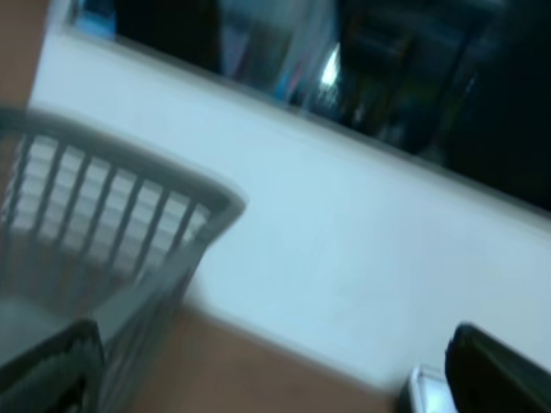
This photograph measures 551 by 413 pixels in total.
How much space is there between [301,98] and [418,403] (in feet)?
1.664

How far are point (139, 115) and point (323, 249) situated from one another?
379 mm

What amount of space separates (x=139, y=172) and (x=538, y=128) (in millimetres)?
631

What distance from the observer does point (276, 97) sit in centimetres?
70.5

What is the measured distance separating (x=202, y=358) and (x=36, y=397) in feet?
1.950

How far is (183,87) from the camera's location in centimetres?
66.8

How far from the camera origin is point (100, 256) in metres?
0.522

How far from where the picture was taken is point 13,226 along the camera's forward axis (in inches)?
20.57

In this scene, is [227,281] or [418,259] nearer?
[418,259]

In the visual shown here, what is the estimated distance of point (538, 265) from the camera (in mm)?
649

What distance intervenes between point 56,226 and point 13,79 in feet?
0.960

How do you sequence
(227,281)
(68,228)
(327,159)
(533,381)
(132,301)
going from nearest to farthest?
(533,381) → (132,301) → (68,228) → (327,159) → (227,281)

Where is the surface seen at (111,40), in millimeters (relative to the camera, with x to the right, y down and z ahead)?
(-281, -286, 705)

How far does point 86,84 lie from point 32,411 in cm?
72.1

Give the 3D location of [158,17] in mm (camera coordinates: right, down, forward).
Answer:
(-198, -322, 697)

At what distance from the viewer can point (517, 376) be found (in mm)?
69

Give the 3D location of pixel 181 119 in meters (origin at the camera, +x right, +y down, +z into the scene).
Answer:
(-0.154, -0.144, 0.680)

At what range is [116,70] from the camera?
677 mm

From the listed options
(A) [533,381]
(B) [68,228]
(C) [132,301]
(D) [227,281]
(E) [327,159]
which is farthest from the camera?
(D) [227,281]

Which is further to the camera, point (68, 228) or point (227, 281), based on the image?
point (227, 281)

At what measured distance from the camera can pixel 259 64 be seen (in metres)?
0.696

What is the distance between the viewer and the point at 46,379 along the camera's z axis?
7.3 centimetres

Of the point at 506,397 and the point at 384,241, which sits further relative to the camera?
the point at 384,241
